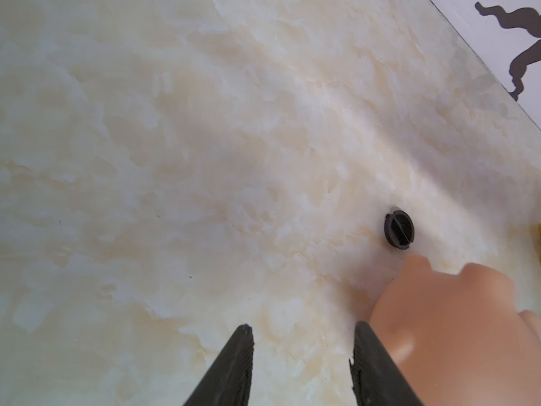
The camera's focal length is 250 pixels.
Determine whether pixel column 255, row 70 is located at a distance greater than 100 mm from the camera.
Yep.
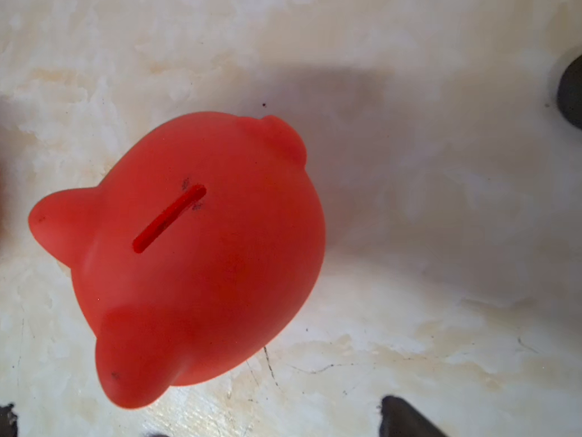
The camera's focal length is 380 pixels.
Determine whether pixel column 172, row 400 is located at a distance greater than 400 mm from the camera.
Nope.
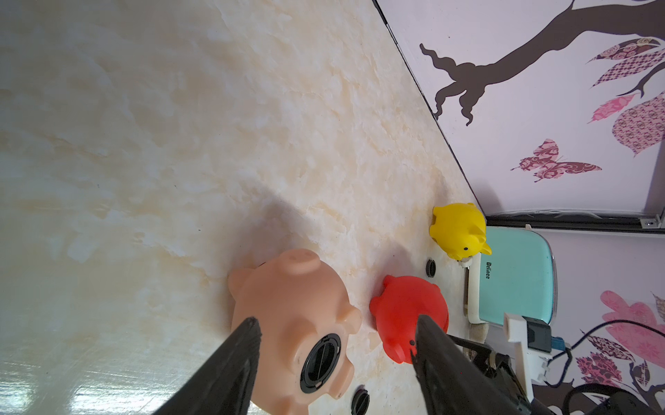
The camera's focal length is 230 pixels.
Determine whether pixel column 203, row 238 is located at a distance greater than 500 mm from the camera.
Nope.
